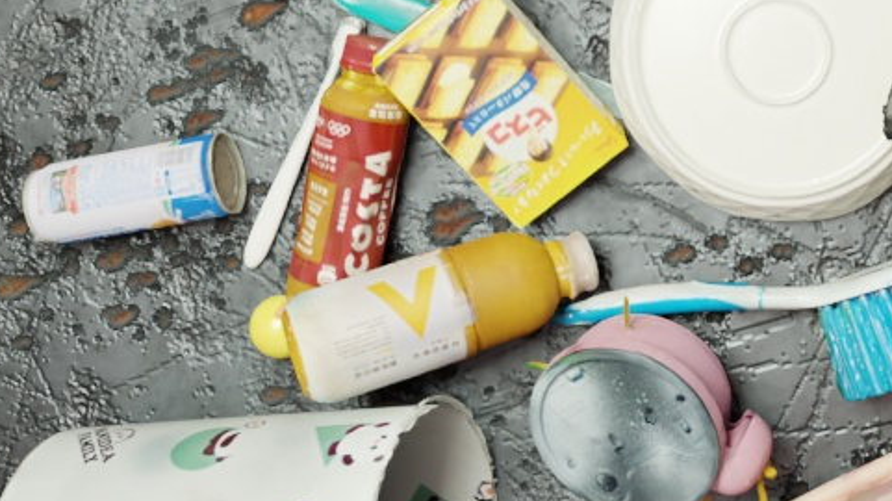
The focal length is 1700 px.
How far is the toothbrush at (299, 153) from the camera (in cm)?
108.9
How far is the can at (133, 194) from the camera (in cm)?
109.5
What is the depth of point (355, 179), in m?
1.030
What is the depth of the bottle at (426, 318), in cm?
102.0
